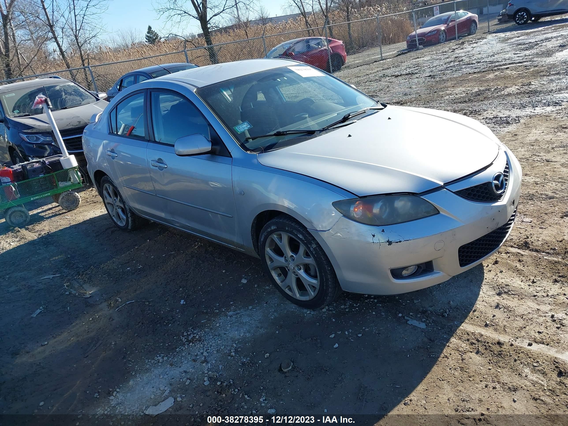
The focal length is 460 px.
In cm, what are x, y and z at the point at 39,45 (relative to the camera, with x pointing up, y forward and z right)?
(785, 2156, -1148)

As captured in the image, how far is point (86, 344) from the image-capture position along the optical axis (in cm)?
376

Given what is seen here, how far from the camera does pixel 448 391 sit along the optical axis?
8.64 feet

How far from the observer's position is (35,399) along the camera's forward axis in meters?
3.22

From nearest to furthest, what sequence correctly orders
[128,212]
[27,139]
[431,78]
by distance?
1. [128,212]
2. [27,139]
3. [431,78]

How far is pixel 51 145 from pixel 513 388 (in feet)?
28.6

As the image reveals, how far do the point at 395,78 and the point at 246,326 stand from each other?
1220 cm

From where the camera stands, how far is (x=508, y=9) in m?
22.1

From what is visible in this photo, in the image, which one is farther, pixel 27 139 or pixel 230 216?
pixel 27 139

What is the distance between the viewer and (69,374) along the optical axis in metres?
3.41

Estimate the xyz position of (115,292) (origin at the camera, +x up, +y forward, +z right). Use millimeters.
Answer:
(-785, 4523, -1658)

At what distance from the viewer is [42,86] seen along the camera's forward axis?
1030 cm

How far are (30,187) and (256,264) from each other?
4235 millimetres

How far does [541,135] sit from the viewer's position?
6.39 metres

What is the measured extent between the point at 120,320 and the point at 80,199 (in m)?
4.38

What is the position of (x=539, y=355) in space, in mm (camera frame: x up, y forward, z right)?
(-851, 2738, 1525)

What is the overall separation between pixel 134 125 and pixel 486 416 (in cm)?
421

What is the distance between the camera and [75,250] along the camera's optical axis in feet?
18.9

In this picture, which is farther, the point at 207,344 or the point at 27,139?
the point at 27,139

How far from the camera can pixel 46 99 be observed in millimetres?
7457

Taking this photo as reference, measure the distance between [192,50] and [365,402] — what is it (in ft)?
68.0

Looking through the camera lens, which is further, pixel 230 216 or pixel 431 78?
pixel 431 78

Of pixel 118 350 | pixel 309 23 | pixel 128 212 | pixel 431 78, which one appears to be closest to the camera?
pixel 118 350
